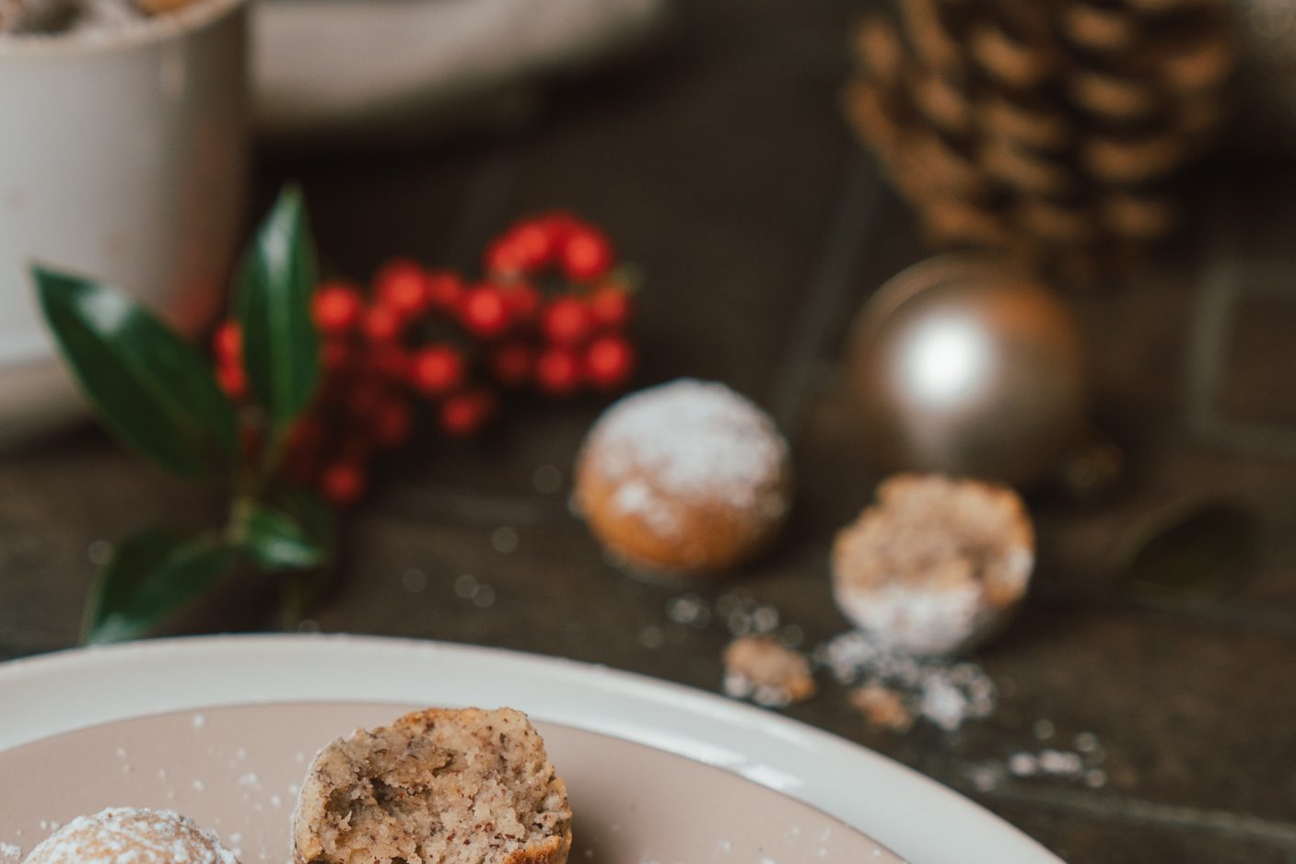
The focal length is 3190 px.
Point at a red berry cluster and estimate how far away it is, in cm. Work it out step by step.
Pixel: (452, 346)
Edges: (227, 395), (624, 280)
Apparent span = √((624 − 227)² + (395 − 280)²) = 413 px
Actual span ≈ 7.6 cm
Depth = focal length × actual span / apparent span = 3190 × 7.6 / 413 = 58.7 cm
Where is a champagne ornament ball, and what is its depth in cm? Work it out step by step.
Pixel: (970, 371)
Edges: (853, 333), (1087, 411)
Apparent span = √((1087 − 853)² + (411 − 333)²) = 247 px
Actual span ≈ 4.4 cm
Depth = focal length × actual span / apparent span = 3190 × 4.4 / 247 = 56.8 cm
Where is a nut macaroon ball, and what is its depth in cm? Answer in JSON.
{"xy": [433, 833], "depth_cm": 42.0}
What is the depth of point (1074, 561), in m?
0.57
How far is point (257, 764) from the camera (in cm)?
43.4
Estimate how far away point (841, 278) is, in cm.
65.6
